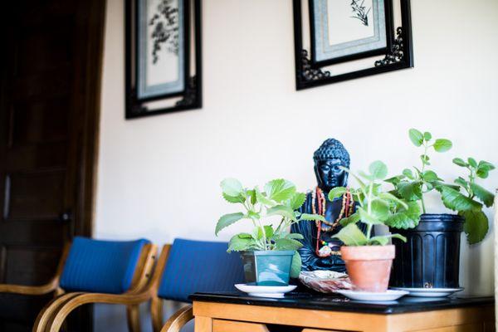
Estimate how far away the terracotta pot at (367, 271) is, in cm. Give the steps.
Edge pixels: (340, 255), (395, 255)
Physical size ≈ 15.4 cm
Apparent size = 395 − 340 = 55 px
Focal length ≈ 570 px
Distance = focal length × physical size ÷ apparent size = 570 × 15.4 ÷ 55 = 159.6 cm
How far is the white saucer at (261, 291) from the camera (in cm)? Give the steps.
Edge pixels: (234, 286), (296, 287)
Physical size ≈ 19.8 cm
Apparent size = √((296 − 234)² + (287 − 286)²) = 62 px
Distance = focal length × physical size ÷ apparent size = 570 × 19.8 ÷ 62 = 182.0 cm
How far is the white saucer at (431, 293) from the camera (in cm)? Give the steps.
Edge pixels: (392, 289), (463, 289)
Physical size ≈ 22.6 cm
Apparent size = 463 − 392 = 71 px
Distance = focal length × physical size ÷ apparent size = 570 × 22.6 ÷ 71 = 181.4 cm
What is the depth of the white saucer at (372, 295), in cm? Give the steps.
Edge pixels: (336, 292), (408, 292)
Physical size ≈ 20.8 cm
Apparent size = 408 − 336 = 72 px
Distance = focal length × physical size ÷ apparent size = 570 × 20.8 ÷ 72 = 164.7 cm
